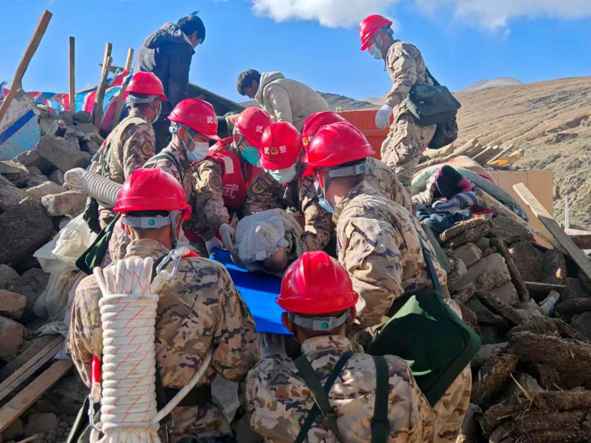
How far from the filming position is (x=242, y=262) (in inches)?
156

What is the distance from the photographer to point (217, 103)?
9.26 metres

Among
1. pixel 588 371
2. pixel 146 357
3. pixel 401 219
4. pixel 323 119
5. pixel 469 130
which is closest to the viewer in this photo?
pixel 146 357

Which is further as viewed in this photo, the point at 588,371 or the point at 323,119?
the point at 323,119

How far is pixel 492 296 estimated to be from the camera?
437cm

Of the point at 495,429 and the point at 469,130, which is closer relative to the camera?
the point at 495,429

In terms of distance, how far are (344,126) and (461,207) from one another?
2912 millimetres

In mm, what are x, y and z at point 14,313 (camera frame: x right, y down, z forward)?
(-2170, 714, 4420)

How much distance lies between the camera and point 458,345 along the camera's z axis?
2384mm

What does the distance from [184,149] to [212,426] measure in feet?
7.57

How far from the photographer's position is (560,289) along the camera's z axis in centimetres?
516

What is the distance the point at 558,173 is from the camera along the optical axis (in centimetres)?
1857

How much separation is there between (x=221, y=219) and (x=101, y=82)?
21.8 feet

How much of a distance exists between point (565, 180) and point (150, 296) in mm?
18326

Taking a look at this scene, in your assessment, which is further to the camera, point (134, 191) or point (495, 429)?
point (495, 429)

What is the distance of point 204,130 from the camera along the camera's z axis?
13.8 feet

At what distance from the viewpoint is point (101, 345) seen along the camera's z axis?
224 centimetres

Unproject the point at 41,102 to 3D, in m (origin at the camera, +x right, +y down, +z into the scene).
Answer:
(-5.85, -2.74, 13.20)

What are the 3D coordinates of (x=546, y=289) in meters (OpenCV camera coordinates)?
(2.27, 0.62, 5.19)

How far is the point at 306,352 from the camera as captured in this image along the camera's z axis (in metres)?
2.17

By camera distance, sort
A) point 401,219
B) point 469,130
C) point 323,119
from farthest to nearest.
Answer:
point 469,130
point 323,119
point 401,219

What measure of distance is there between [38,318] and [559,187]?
16.9 metres

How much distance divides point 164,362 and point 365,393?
0.80m
